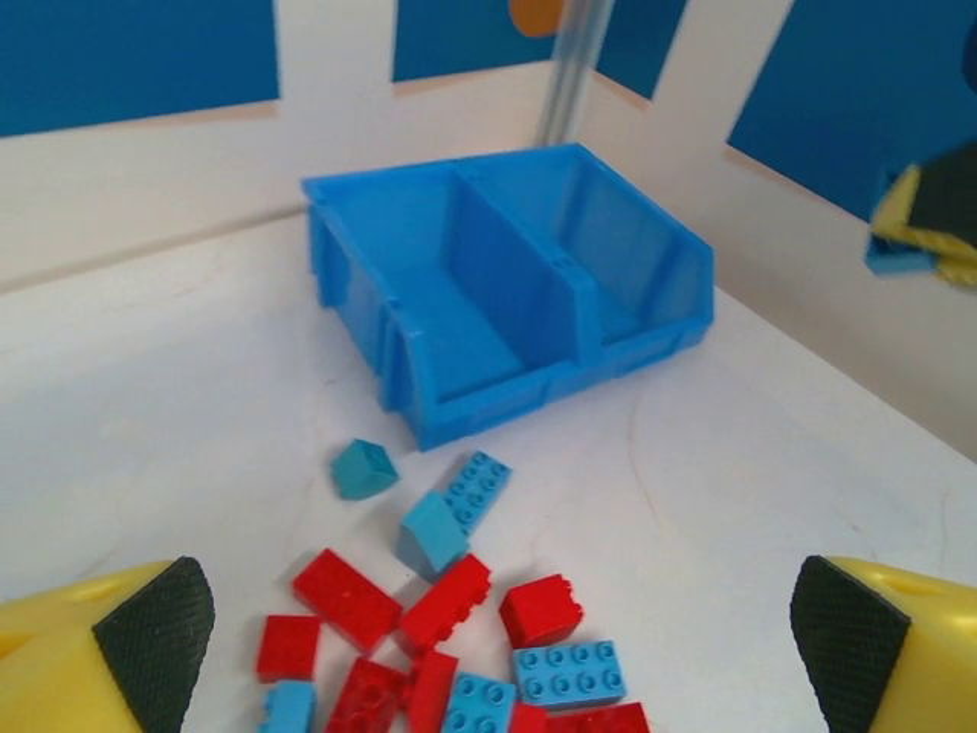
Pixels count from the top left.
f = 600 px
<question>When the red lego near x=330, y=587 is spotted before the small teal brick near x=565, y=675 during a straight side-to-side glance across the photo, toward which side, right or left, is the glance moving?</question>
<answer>Right</answer>
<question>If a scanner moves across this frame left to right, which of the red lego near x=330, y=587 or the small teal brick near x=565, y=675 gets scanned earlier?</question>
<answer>The red lego</answer>
